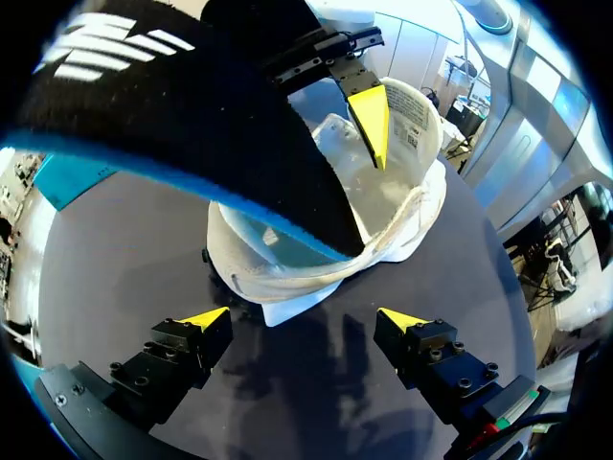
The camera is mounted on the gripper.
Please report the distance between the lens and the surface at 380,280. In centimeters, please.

19.7 cm or so.

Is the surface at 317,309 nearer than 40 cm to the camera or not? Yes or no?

yes

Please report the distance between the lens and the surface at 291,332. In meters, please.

Looks like 0.169 m.

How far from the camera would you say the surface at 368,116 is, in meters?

The camera is 0.085 m from the surface at 368,116.

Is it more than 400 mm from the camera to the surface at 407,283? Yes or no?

no

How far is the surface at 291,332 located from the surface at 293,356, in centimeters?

That's roughly 2.4 cm.

